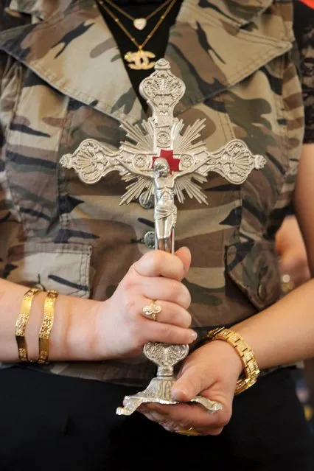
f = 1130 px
**Question:** Bigger object, the crucifix stand or the gold pendant at 140,60? answer pls
**Answer:** crucifix stand

**Question:** Report the longest visible dimension of the gold bangle bracelet at 23,323. (in centimetres) Digits only.
**Answer:** 6.1

**Question:** What does the crucifix stand measure across in centimetres? Digits only.
**Answer:** 16.6

